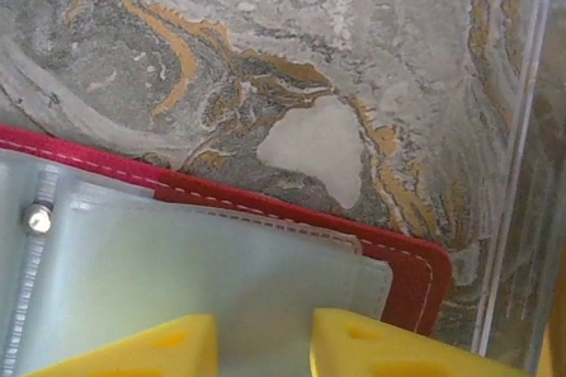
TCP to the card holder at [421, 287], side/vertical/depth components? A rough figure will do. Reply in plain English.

To get to the card holder at [421, 287]: 30 millimeters to the right, 6 millimeters up and 6 millimeters forward.

